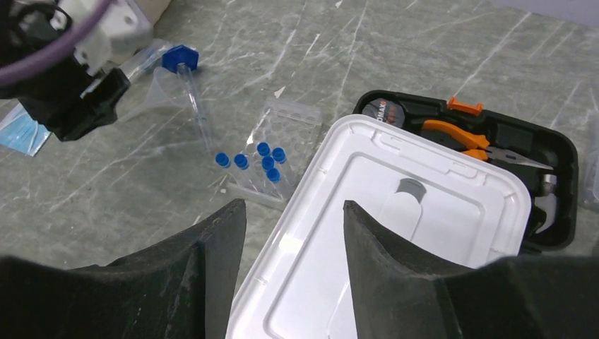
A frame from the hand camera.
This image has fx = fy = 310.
### Need depth of the spot at pixel (440,198) from the camera. Measure in millimetres. Just the number.
327

### please estimate depth for the spot at pixel (583,222)
Measure in millimetres. Just the number.
337

### What distance is the spot at pixel (545,90) from the camera at? Measure in millimetres. Just the number.
404

### Say the depth of the spot at pixel (245,305). Measure in millimetres. Just the number.
307

### Is it the case that the spot at pixel (32,249) is closer to the camera than the spot at pixel (304,309)? Answer yes or no.
No.

### please estimate depth for the spot at pixel (149,127)
Measure in millimetres. Just the number.
451

